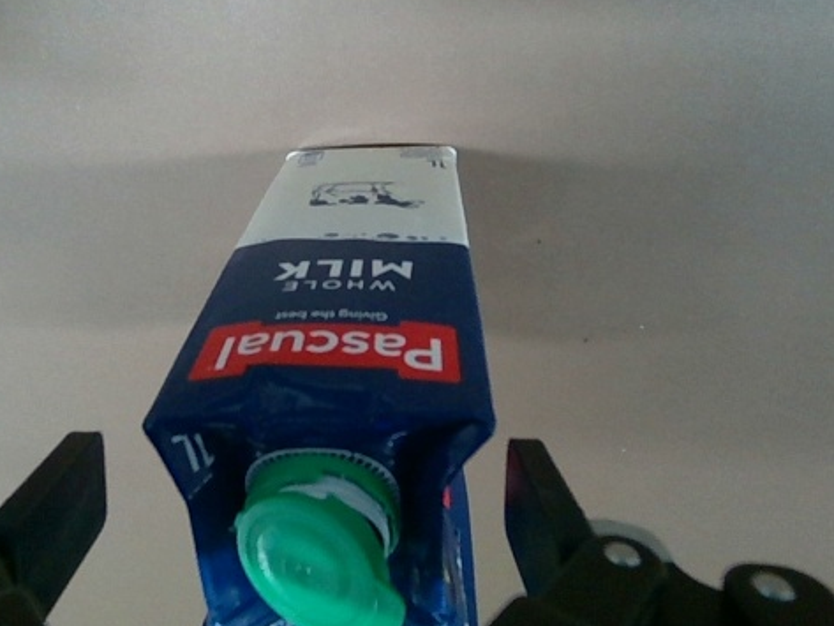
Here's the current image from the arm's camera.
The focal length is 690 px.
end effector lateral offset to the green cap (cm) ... 0.5 right
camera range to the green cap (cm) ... 11.9
